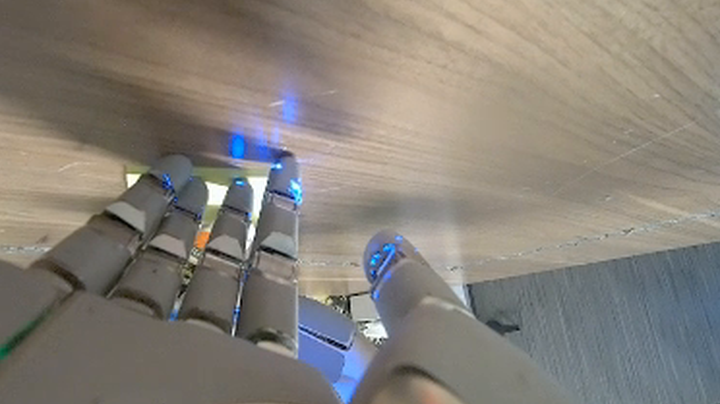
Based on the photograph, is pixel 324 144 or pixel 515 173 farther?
pixel 515 173

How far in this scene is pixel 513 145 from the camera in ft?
0.726

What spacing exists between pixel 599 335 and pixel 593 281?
0.197m

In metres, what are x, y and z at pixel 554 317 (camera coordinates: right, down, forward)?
(0.784, 0.458, 2.029)

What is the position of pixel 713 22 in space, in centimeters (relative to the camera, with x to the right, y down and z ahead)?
(10.1, -4.9, 15.7)

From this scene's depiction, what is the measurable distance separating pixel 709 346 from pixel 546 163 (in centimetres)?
193.6

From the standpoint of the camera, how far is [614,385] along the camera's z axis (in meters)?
1.885

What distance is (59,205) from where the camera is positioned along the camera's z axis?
0.197 m

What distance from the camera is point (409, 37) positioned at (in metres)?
0.133

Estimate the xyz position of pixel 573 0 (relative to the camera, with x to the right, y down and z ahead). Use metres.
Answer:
(0.054, -0.049, 0.133)

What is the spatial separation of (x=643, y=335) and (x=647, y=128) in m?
1.937

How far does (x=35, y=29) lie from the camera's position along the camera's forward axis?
9.7cm

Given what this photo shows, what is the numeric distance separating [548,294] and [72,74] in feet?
7.092

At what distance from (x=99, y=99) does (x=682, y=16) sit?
0.176 metres

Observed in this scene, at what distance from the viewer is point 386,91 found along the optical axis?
15.7 centimetres

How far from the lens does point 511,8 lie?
130mm

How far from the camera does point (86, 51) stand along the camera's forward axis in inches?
4.23

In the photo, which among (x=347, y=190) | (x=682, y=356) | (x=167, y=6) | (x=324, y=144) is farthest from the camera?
(x=682, y=356)

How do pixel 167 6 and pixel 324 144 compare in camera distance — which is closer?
pixel 167 6

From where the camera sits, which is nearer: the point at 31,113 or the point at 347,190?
the point at 31,113

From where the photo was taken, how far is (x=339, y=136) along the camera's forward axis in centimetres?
18.1

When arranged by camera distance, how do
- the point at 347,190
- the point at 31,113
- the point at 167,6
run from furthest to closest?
the point at 347,190
the point at 31,113
the point at 167,6

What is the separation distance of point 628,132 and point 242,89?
0.179 meters
